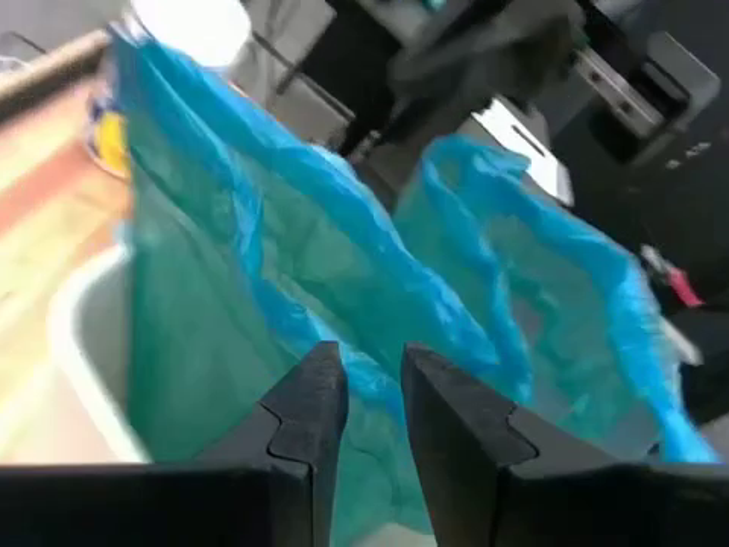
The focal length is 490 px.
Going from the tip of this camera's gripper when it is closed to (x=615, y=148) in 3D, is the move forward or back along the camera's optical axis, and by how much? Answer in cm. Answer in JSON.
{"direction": "forward", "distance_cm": 13.6}

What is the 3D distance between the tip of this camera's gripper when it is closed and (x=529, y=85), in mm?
194

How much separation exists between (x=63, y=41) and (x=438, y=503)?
2069mm

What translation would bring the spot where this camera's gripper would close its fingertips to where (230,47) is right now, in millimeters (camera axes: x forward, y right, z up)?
(342, -128, 231)

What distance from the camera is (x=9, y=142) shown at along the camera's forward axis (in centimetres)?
47.8

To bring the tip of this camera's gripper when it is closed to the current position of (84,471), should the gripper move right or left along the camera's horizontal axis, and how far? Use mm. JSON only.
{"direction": "left", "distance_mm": 22}

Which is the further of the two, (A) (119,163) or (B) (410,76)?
(A) (119,163)

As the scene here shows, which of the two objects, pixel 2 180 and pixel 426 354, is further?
pixel 2 180

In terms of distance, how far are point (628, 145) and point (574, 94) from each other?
3.5 cm

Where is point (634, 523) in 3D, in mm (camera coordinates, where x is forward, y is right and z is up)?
(39, 21, -19)

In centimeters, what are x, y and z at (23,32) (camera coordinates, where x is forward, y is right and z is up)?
(154.9, -113.5, 80.2)

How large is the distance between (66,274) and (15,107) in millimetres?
209

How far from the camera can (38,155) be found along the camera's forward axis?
49.3 cm

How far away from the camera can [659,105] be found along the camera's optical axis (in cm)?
22.3

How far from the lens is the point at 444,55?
0.747 feet

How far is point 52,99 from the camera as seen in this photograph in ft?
1.767

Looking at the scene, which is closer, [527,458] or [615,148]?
[527,458]

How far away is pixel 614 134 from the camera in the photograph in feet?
0.796

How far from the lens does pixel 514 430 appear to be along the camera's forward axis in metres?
0.067

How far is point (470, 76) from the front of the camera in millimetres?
238

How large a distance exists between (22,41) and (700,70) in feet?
6.338

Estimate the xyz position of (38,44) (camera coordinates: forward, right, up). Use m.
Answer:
(1.565, -1.093, 0.768)

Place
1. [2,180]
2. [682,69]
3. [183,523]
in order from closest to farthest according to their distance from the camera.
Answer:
1. [183,523]
2. [682,69]
3. [2,180]

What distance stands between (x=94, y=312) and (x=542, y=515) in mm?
187

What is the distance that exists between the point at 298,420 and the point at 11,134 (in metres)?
0.574

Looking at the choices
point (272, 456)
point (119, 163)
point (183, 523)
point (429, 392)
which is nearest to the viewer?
point (183, 523)

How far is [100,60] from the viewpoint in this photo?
607 millimetres
